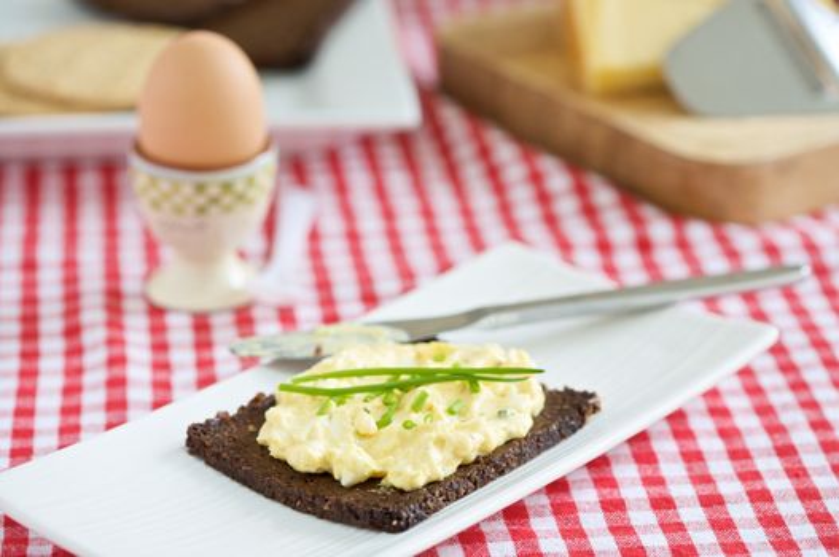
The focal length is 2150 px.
the brown egg camera depth = 70.0 cm.
greater camera distance (the metal knife handle, the egg salad) = The metal knife handle.
distance the white egg cup seen at 202,228 to the metal knife handle seen at 636,296 = 15.1 cm.
